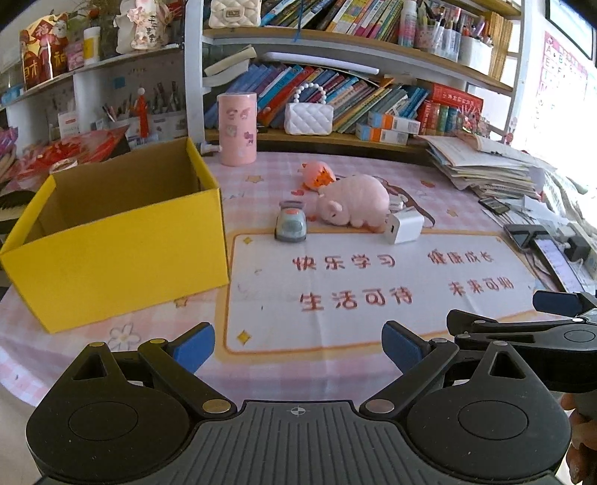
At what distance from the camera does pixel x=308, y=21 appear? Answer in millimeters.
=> 536
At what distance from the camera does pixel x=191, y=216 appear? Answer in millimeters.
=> 237
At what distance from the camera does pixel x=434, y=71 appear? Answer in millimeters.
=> 746
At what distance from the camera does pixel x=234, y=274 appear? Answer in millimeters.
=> 328
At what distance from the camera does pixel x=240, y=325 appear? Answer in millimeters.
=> 270
